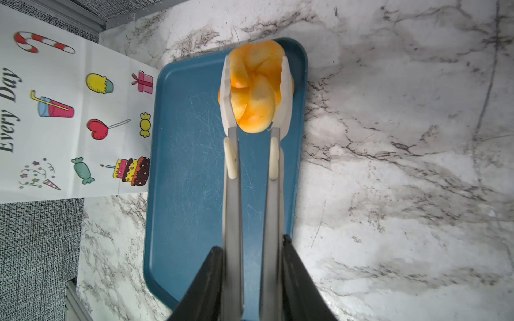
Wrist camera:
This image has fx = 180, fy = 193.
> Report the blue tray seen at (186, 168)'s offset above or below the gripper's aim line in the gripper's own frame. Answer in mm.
Down: 60 mm
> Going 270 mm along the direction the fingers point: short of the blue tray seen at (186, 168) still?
No
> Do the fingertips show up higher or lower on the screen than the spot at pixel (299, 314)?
Higher
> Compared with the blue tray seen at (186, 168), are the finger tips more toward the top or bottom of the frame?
Bottom
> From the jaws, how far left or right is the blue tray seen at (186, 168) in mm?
Left: 106 mm
